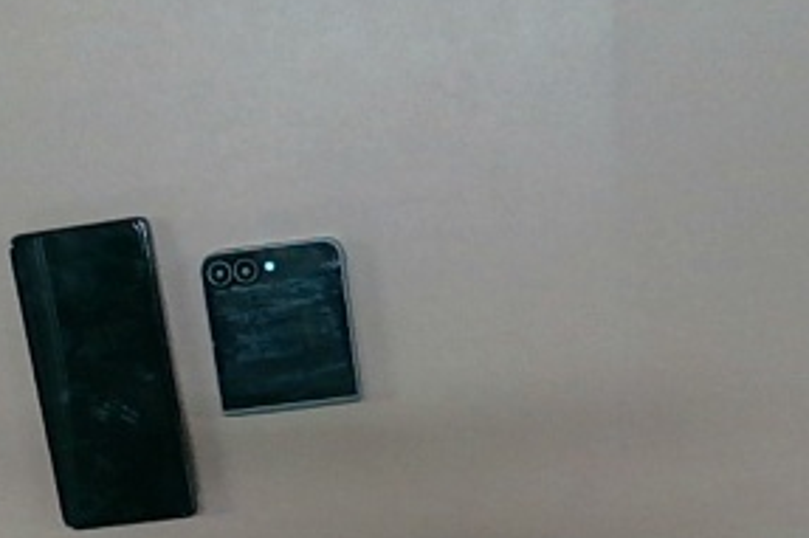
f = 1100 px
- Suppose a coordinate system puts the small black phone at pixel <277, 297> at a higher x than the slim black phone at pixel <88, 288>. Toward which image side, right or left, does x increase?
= right
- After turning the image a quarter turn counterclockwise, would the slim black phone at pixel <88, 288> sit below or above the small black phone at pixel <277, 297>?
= below
